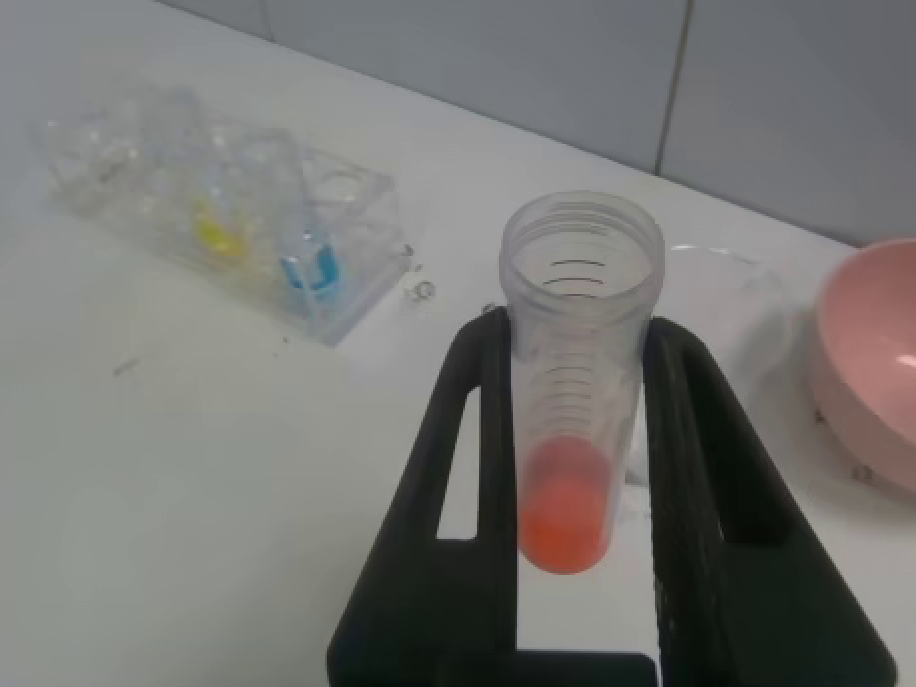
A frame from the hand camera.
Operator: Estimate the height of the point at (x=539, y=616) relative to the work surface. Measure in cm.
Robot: 0.0 cm
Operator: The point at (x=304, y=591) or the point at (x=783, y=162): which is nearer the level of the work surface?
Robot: The point at (x=304, y=591)
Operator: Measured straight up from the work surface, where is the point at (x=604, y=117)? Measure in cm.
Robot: 3.6 cm
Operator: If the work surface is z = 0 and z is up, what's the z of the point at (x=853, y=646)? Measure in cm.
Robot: 24.4 cm
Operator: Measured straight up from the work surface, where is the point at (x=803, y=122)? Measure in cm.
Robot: 7.9 cm
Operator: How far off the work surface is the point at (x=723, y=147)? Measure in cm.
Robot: 4.3 cm
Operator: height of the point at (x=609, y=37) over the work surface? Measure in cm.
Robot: 9.6 cm
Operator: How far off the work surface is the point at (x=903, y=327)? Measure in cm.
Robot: 3.0 cm
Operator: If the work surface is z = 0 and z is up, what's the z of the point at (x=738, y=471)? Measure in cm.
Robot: 23.4 cm
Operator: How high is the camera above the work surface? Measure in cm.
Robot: 31.4 cm
